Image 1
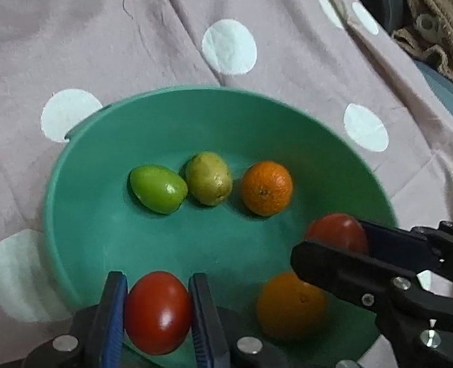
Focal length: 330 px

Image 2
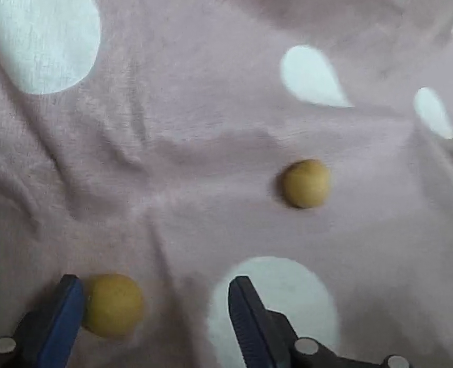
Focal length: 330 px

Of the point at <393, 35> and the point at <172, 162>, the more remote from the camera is the point at <393, 35>.
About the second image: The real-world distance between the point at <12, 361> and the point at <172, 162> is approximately 11.5 centimetres.
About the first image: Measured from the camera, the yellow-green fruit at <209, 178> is 24.2 centimetres away.
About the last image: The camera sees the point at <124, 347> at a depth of 11.9 centimetres.
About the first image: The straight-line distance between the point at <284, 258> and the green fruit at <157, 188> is 11.0 centimetres.
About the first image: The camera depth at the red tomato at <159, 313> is 9.7 centimetres.
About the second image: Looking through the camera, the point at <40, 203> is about 11.6 centimetres away.
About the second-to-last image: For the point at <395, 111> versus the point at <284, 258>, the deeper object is the point at <395, 111>.
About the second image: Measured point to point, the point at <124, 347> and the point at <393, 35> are 34.1 centimetres apart.
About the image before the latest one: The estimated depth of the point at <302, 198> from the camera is 26.2 centimetres.
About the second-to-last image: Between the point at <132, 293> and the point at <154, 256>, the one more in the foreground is the point at <132, 293>.
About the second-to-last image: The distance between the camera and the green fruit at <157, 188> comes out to 22.8 centimetres.
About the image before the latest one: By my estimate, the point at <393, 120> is 39.8 centimetres from the camera.
